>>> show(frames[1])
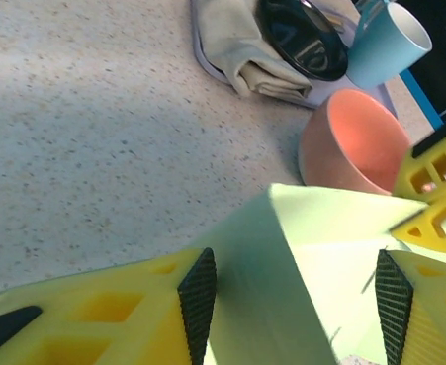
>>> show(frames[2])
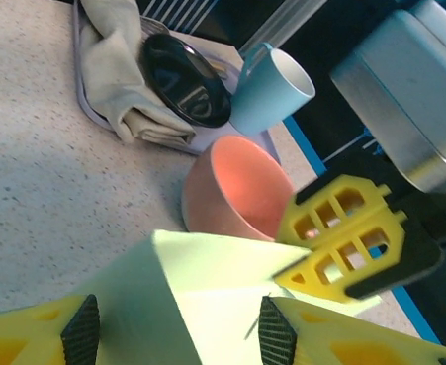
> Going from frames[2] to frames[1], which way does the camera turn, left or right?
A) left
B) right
A) left
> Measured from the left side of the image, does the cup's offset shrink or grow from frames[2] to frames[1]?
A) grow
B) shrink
A) grow
